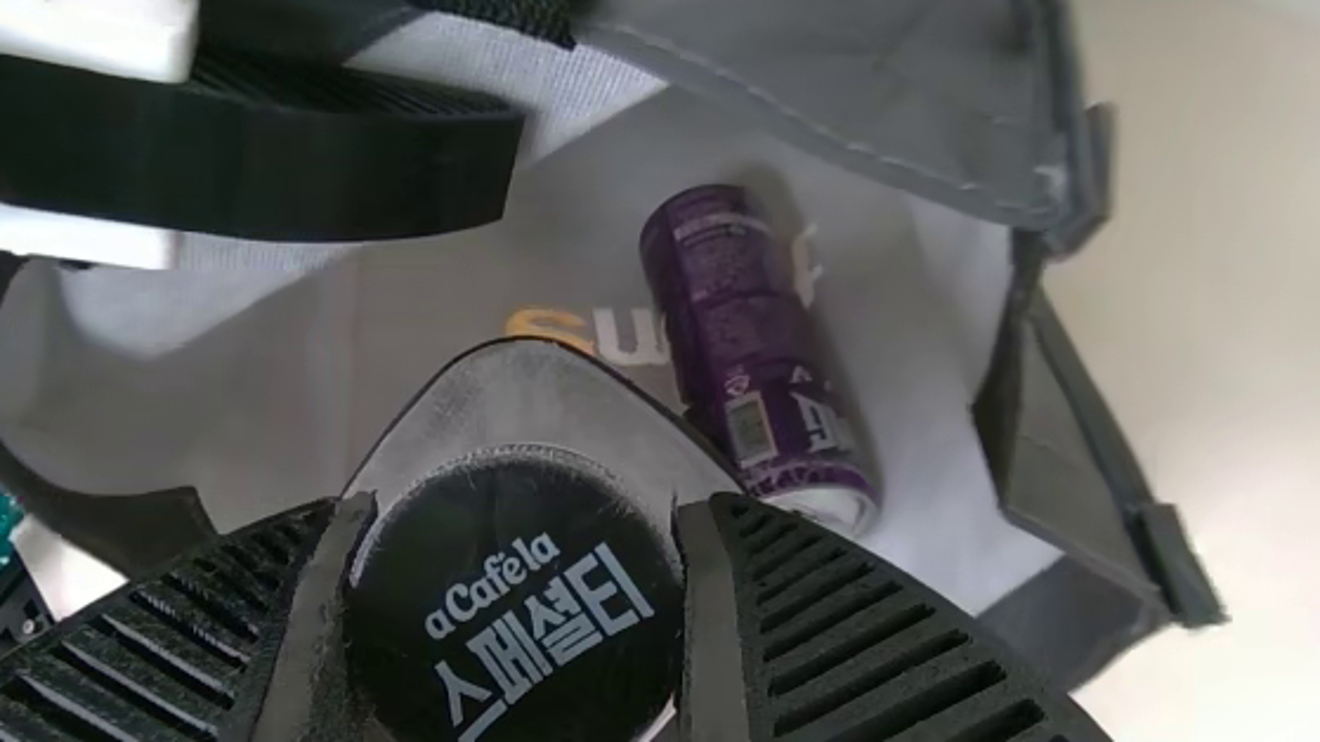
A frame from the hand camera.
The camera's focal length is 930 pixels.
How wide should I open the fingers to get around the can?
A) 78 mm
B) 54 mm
B

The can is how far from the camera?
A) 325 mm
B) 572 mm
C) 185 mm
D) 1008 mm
A

